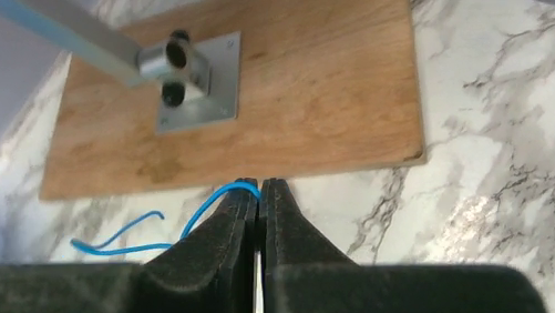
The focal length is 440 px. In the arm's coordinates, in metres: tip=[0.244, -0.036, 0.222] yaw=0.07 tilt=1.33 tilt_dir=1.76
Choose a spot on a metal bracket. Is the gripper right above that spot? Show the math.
Metal bracket: pixel (214, 108)
Going straight down, the gripper lands at: (400, 264)
Error right in the image ≈ -0.160 m
Error up in the image ≈ 0.160 m
Image right, in the arm's axes = (cos(yaw), sin(yaw)) = (cos(0.07), sin(0.07)) = (0.998, 0.070)
Image up, in the arm's axes = (-sin(yaw), cos(yaw)) = (-0.070, 0.998)
Move = error right × image right + error up × image up = -0.160 × (0.998, 0.070) + 0.160 × (-0.070, 0.998) = (-0.171, 0.148) m
Target = tip + move = (0.244, -0.036) + (-0.171, 0.148) = (0.073, 0.112) m
Distance to move = √((-0.171)² + 0.148²) = 0.226 m
Lined up (within 0.02 m)? 0.226 ≥ 0.02, so no
